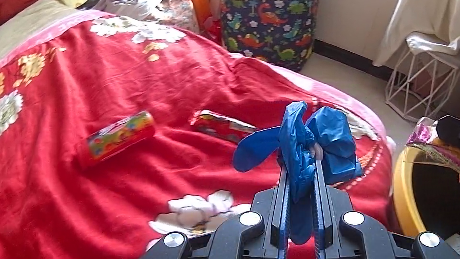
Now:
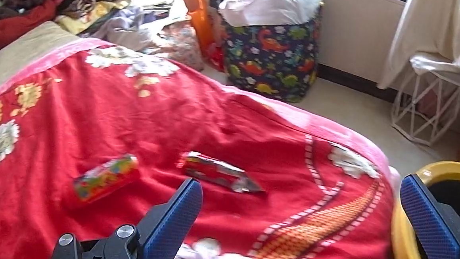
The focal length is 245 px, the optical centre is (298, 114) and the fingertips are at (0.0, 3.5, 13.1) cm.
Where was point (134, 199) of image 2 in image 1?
[147, 155]
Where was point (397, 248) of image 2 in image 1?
[397, 203]
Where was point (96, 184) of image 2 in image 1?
[110, 140]
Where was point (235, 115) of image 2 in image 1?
[245, 76]
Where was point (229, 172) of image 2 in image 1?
[241, 128]
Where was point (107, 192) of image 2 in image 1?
[120, 149]
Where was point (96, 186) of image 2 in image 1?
[111, 143]
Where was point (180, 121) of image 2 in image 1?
[191, 82]
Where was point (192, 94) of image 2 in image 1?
[202, 58]
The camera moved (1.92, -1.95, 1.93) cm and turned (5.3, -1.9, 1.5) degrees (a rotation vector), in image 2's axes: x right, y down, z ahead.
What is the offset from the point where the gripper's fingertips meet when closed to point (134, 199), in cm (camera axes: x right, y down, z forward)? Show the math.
Match in image 1: (147, 155)
Lens distortion: too large to triangulate
Depth by eye: about 19.5 cm
Right of the camera: about -16.5 cm
Down from the camera: about 8.6 cm
Offset = (right, down, depth) - fingertips = (-16.5, 8.6, 19.5) - (0.0, 3.5, 13.1) = (-16.5, 5.1, 6.4) cm
Between the fingers? no
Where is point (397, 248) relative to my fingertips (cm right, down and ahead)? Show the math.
Match in image 1: (397, 203)
Lens distortion: too large to triangulate
Depth by eye: about 20.7 cm
Right of the camera: about 10.1 cm
Down from the camera: about 13.7 cm
Offset = (right, down, depth) - fingertips = (10.1, 13.7, 20.7) - (0.0, 3.5, 13.1) = (10.1, 10.2, 7.6) cm
Between the fingers? no
